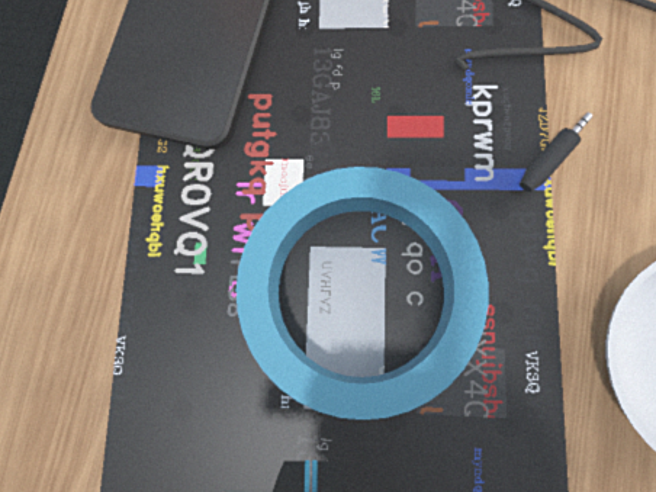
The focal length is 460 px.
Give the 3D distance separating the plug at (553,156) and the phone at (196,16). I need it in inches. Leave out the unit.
7.3
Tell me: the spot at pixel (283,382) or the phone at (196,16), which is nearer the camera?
spot at pixel (283,382)
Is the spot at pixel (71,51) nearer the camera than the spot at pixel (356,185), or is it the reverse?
spot at pixel (356,185)
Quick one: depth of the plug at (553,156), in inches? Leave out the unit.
8.0
